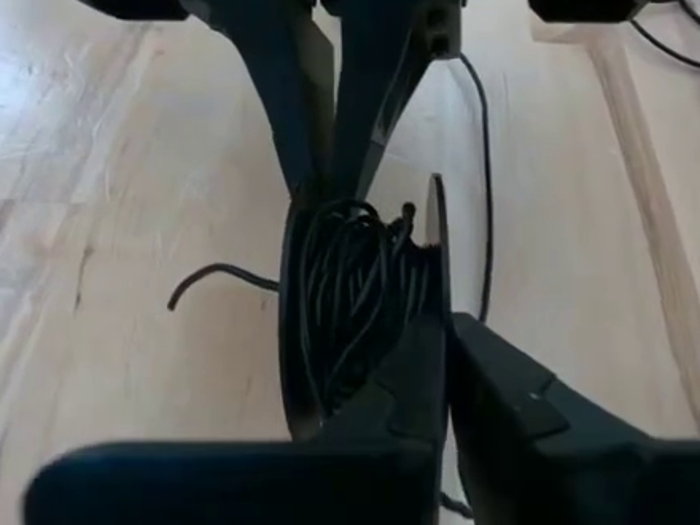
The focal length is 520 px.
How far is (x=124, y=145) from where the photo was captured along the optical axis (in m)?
0.211

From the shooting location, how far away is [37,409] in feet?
0.517

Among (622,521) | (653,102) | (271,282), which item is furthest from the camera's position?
(653,102)

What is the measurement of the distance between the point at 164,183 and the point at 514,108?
14.5 centimetres

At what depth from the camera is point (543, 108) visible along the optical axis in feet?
0.696

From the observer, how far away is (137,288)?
177 mm

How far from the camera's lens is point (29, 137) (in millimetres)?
216

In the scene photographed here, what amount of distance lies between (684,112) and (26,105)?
28.1cm

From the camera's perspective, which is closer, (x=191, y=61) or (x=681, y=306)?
(x=681, y=306)

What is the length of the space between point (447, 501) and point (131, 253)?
131 mm

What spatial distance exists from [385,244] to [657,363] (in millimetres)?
100

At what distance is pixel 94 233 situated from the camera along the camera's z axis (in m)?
0.190

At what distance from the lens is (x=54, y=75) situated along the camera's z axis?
0.235m

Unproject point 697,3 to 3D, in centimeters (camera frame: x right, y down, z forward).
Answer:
(17.9, -13.3, 24.4)

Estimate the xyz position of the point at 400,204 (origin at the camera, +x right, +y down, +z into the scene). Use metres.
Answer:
(0.019, -0.022, 0.190)

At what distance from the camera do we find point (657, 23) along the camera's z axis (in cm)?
23.8

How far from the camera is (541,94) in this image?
217 millimetres

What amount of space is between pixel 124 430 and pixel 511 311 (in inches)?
4.82

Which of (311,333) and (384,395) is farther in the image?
(311,333)

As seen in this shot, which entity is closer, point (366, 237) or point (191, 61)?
point (366, 237)

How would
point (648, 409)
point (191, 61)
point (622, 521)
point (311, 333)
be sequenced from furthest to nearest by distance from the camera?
1. point (191, 61)
2. point (648, 409)
3. point (311, 333)
4. point (622, 521)

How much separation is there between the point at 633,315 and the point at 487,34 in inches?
5.94

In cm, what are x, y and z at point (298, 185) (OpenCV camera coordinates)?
(-1.4, -2.1, 14.1)
